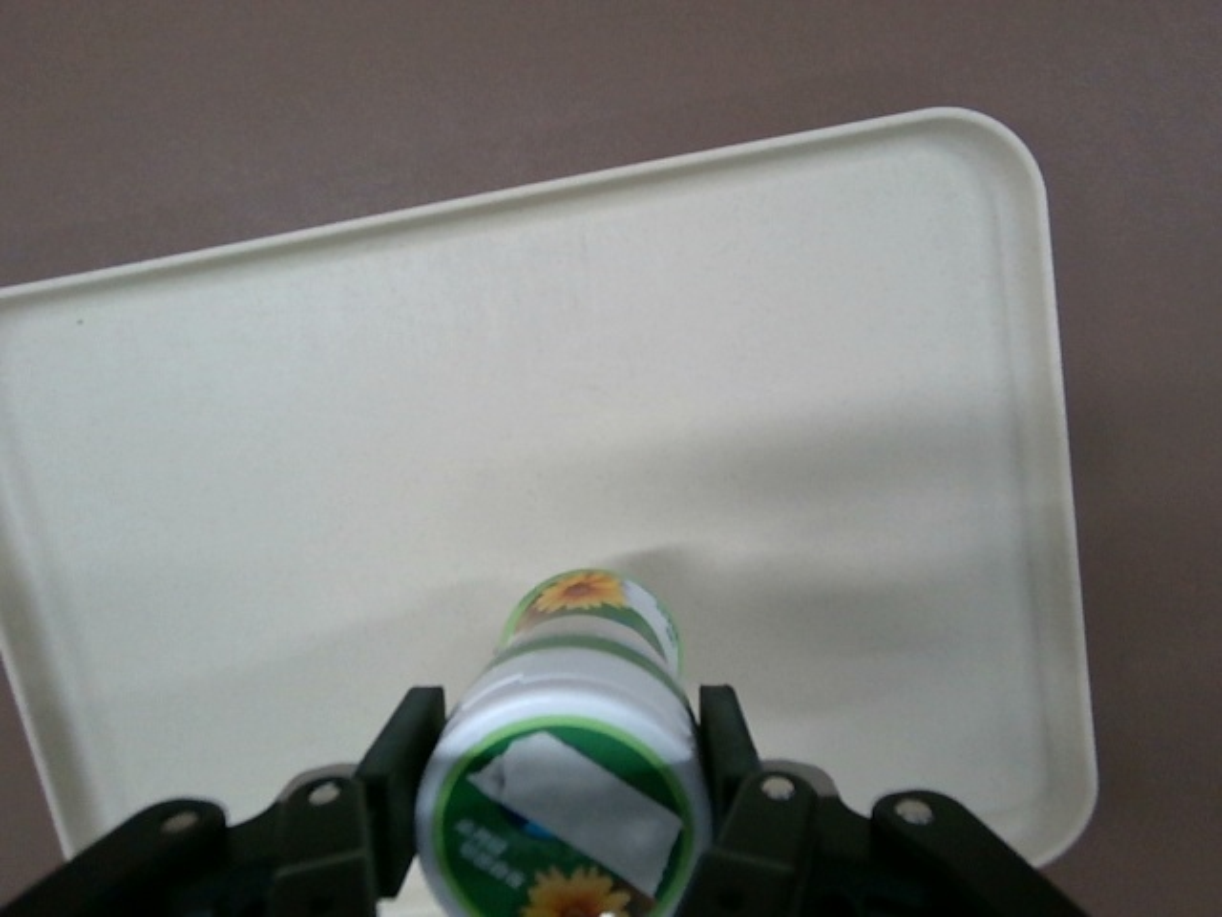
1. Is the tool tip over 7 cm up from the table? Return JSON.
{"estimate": true}
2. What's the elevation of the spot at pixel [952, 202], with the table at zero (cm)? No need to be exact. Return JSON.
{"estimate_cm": 0}
